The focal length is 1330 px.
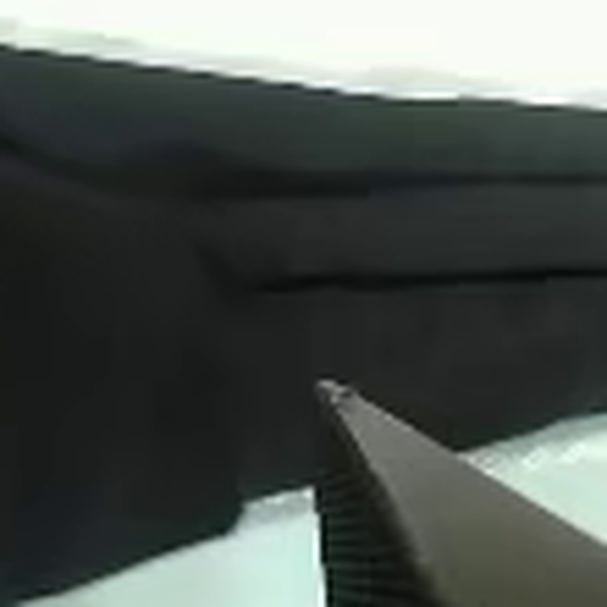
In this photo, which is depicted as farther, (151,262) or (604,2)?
(604,2)

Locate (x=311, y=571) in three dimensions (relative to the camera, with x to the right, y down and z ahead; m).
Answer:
(0.003, 0.103, 0.523)

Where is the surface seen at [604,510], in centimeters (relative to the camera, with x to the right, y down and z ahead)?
(14.6, 10.1, 67.9)

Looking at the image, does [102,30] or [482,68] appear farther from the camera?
[482,68]

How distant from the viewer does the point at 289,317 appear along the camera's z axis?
0.491 metres

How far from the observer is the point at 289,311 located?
0.492 m

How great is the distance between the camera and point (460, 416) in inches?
22.13

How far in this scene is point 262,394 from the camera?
1.572 ft

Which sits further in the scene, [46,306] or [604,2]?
[604,2]

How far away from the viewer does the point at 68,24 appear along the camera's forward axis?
438 mm

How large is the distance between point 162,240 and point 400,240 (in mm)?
120

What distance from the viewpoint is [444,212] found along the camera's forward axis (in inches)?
21.49

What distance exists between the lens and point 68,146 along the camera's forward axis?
0.420 m

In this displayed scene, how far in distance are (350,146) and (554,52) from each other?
19.2 cm

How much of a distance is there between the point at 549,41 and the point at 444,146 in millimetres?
139

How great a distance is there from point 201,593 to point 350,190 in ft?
0.527

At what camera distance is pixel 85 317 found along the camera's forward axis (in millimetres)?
418

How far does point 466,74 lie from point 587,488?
212mm

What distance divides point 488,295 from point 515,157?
0.062 meters

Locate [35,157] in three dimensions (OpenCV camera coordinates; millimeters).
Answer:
(-84, -46, 412)

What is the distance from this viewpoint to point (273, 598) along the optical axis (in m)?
0.507
